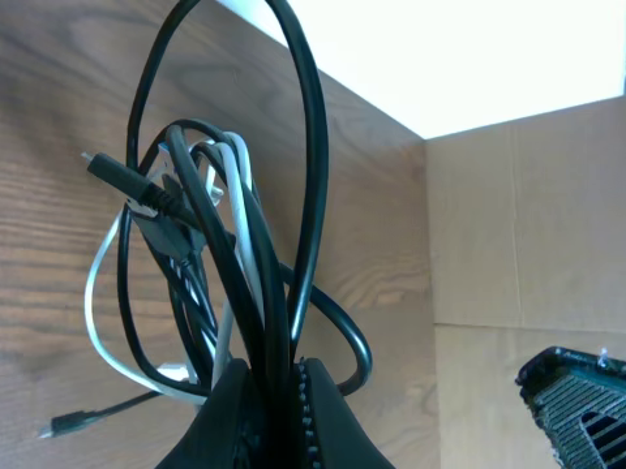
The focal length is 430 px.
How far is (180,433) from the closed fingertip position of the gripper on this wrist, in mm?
332

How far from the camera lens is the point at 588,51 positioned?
63.5cm

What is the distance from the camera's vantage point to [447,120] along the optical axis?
0.87 m

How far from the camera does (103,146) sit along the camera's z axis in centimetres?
33.0

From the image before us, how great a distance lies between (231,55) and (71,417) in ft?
1.27

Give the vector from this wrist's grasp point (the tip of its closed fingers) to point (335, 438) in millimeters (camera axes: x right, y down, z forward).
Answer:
(12, -4, -32)

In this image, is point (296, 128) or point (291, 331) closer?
point (291, 331)

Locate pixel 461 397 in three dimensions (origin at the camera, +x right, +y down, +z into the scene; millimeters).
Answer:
(308, 344, 915)

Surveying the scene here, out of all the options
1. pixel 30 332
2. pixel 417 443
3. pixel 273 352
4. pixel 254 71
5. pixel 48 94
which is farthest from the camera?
pixel 417 443

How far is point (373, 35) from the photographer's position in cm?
55.0

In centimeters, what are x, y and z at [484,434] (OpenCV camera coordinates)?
(34.6, 40.7, 88.7)

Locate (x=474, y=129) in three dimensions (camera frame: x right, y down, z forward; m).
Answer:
(0.336, -0.221, 0.921)

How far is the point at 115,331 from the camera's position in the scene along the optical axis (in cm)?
32.6

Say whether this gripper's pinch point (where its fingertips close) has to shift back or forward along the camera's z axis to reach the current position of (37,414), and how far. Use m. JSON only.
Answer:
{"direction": "forward", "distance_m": 0.178}

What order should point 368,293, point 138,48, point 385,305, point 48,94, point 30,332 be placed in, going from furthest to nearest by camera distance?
point 385,305
point 368,293
point 138,48
point 48,94
point 30,332

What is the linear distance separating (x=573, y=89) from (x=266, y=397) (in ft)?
2.83

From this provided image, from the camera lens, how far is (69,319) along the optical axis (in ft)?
0.97

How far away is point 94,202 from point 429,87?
58.3cm

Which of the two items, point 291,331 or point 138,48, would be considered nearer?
point 291,331

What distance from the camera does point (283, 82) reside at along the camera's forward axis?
0.55m

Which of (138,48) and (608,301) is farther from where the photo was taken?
(608,301)

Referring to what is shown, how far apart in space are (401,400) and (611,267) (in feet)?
1.43

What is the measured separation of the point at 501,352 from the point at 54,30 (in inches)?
35.31

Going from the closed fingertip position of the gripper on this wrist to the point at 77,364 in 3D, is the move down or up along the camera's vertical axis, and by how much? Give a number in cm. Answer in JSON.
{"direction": "down", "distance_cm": 6.3}

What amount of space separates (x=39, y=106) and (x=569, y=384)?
1.132 feet

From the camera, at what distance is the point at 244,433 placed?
0.233ft

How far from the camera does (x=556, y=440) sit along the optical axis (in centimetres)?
13.5
